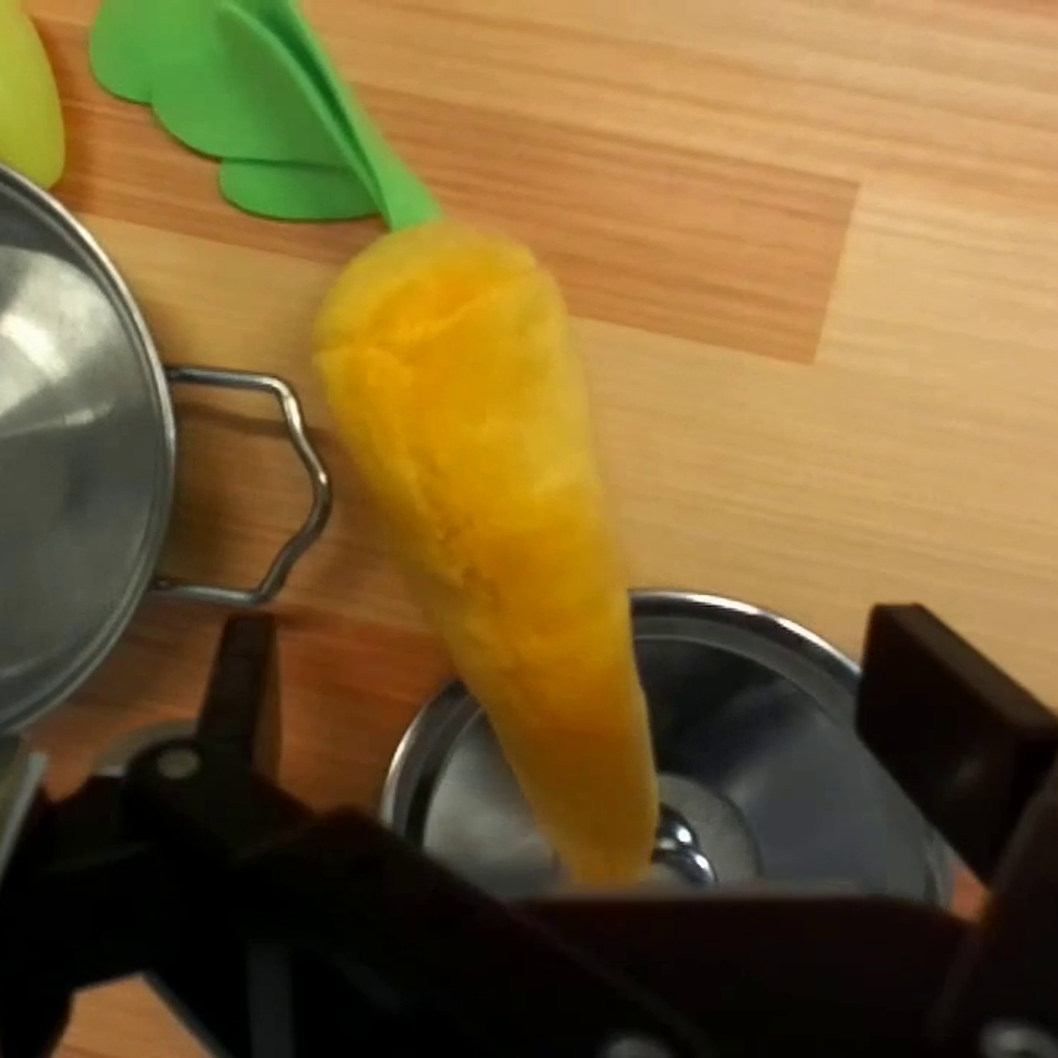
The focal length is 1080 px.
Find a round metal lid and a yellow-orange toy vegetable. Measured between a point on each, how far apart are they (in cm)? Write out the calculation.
Round metal lid: at (786, 813), depth ≈ 20.3 cm
Yellow-orange toy vegetable: at (447, 362), depth ≈ 16.0 cm
Difference in the image plane ≈ 10.2 cm
Depth difference = 20.3 − 16.0 = 4.3 cm
Distance = √(difference in the image plane² + depth difference²) = √(10.2² + 4.3²) = 11.1 cm
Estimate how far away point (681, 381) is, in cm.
20.1
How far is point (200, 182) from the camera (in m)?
0.205
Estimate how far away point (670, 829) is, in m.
0.203
